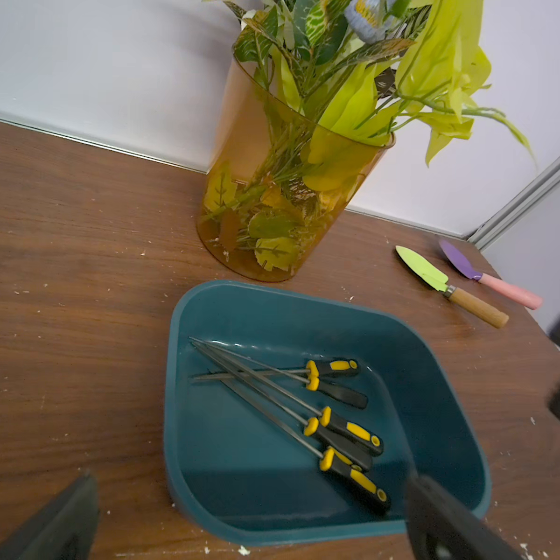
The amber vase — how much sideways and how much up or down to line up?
right: 3.8 cm / up: 5.9 cm
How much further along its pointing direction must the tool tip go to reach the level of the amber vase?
24.3 cm
